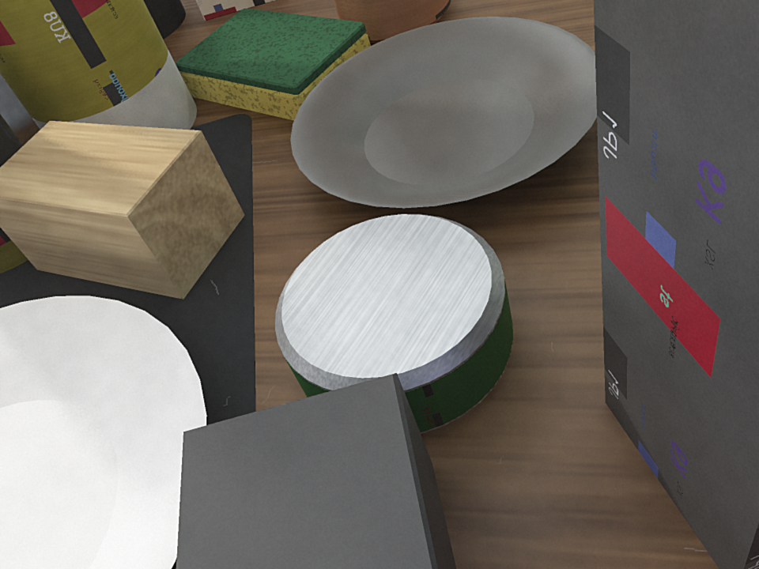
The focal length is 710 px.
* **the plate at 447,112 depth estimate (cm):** 37
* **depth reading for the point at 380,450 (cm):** 19
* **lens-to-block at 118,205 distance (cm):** 30
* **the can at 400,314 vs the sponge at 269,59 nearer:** can
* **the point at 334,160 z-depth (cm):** 35
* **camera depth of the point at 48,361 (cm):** 31
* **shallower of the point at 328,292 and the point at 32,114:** point at 328,292
